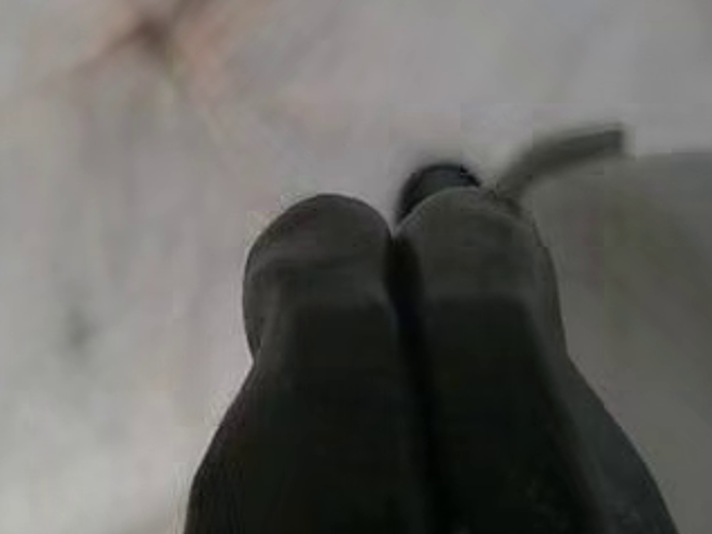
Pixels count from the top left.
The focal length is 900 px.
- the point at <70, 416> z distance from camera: 644 mm
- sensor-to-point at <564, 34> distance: 596 mm
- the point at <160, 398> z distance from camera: 642 mm
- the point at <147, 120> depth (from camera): 599 mm
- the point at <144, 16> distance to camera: 584 mm
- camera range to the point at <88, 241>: 617 mm
